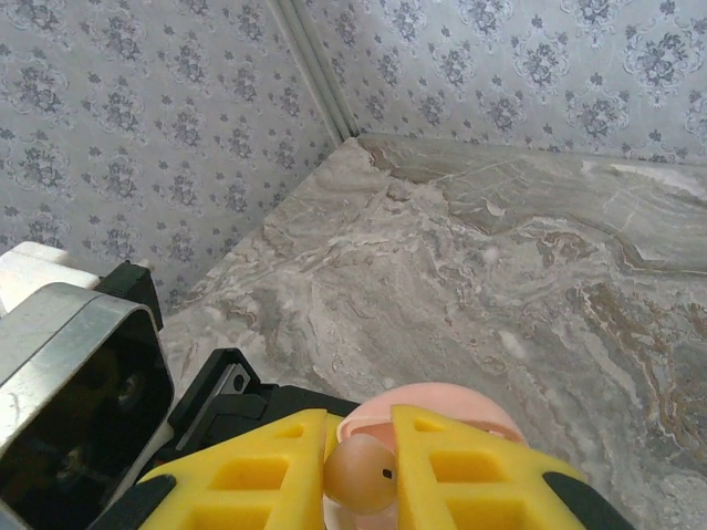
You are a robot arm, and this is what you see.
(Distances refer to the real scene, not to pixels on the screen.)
distance from point x=415, y=324 to point x=371, y=450?

35.1 cm

Depth to point x=501, y=54, please.

50.2 cm

What distance separates point x=422, y=256 from the camera?

48.8 cm

What depth does the camera see point x=371, y=450 at?

8.2 cm

From the camera's point of view, is point x=196, y=426 or point x=685, y=460 farther away?

point x=685, y=460

